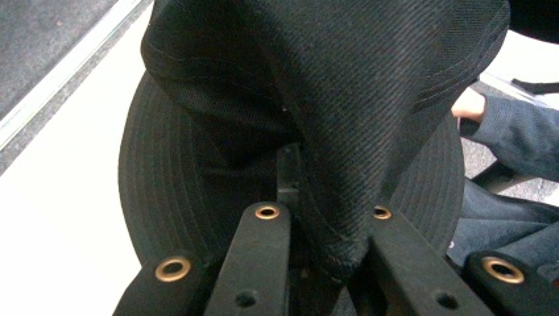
What's the z-distance of the spot at (48, 96) from the camera in mm? Leave out the unit.

1106

If I'm looking through this camera, how far away is the spot at (501, 202) in mm? Leave out the unit.

532

What depth does the camera see the spot at (522, 200) at in mm? Leave out the unit.

544

